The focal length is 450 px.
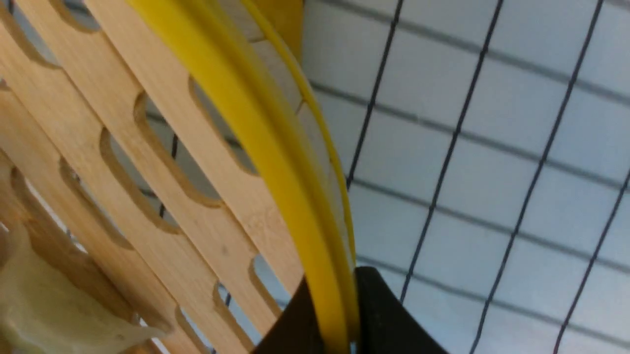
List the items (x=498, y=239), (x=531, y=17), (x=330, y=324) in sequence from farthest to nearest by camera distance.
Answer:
(x=498, y=239) > (x=531, y=17) > (x=330, y=324)

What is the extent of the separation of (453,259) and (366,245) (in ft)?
0.16

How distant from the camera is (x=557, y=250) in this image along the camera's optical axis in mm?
252

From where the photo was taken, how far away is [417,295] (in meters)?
0.26

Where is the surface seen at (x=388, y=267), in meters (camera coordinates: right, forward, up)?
(0.037, 0.255, -0.047)

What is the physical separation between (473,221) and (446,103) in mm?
68

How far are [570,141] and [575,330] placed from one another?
0.11 metres

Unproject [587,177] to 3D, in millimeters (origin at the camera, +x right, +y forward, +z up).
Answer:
(143, 243, 4)

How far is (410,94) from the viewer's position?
0.771 feet

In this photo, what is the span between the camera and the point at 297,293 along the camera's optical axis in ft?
0.32

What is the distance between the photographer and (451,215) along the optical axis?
248 millimetres

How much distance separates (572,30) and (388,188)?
12.2cm

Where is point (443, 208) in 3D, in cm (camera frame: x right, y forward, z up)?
(6.6, 24.8, -1.3)

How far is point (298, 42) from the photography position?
0.720ft

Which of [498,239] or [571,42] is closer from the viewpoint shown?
[571,42]

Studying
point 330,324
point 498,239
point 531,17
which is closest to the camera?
point 330,324

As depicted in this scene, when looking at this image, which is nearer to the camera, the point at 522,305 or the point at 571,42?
the point at 571,42

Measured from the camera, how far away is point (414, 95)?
9.26 inches

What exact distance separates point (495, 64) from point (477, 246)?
0.10 metres

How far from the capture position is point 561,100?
0.770ft

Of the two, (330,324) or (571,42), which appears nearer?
(330,324)

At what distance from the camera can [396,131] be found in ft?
0.79

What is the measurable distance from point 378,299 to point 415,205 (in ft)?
0.52
